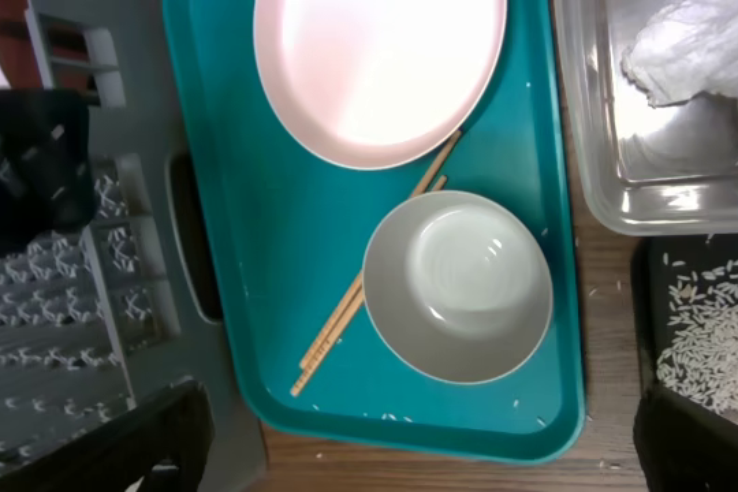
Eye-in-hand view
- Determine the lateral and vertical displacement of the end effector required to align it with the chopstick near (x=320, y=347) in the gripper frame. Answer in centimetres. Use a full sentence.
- To line the gripper up with the chopstick near (x=320, y=347) in its own frame, it should move 8.7 centimetres to the left and 16.5 centimetres down.
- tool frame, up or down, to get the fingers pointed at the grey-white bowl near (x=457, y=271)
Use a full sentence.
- To aim directly at the grey-white bowl near (x=457, y=271), the end effector must shift, in its own frame, down.
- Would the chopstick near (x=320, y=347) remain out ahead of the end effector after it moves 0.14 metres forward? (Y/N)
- Y
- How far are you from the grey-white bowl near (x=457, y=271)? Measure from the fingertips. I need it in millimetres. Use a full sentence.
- The distance from the fingertips to the grey-white bowl near (x=457, y=271) is 216 millimetres.
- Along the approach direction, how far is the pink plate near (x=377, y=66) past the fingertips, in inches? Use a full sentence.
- Only counting the approach direction, the pink plate near (x=377, y=66) is forward of the fingertip plane by 10.2 inches.
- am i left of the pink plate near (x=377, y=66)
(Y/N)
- N
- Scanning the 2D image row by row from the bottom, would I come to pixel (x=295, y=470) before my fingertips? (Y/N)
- Y.
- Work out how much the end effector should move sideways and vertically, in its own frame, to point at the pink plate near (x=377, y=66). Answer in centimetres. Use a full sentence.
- The in-plane displacement from the gripper axis to the pink plate near (x=377, y=66) amounts to 3.2 centimetres to the left and 5.6 centimetres up.
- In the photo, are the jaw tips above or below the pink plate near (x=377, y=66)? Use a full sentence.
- The jaw tips appear below the pink plate near (x=377, y=66) in the photo.
